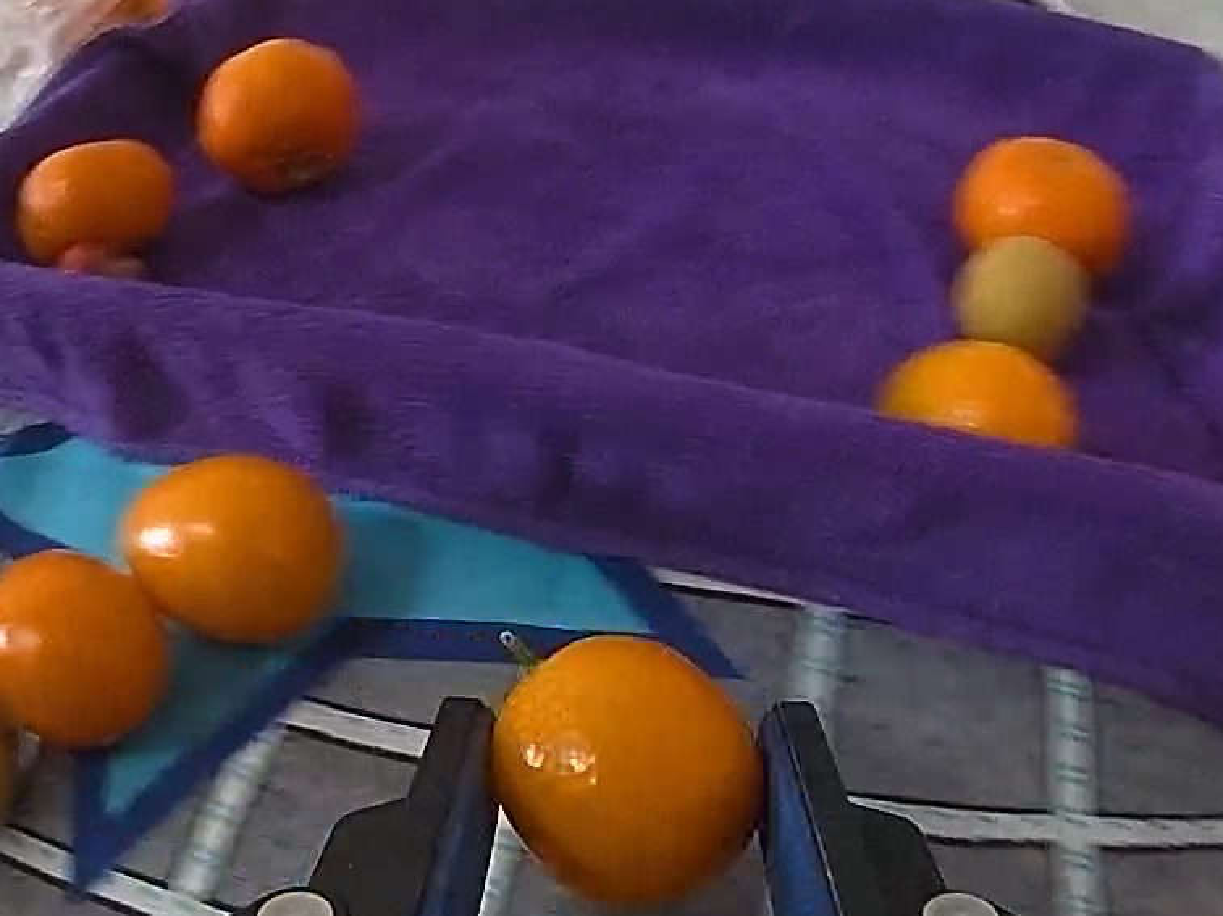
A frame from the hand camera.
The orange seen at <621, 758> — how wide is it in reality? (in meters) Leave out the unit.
0.027

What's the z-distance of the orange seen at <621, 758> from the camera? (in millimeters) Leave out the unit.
101

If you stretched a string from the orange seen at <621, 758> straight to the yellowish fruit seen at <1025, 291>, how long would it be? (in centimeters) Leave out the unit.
13.2

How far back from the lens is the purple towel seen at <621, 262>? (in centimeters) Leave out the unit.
22.2

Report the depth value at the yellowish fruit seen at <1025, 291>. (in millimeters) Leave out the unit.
183

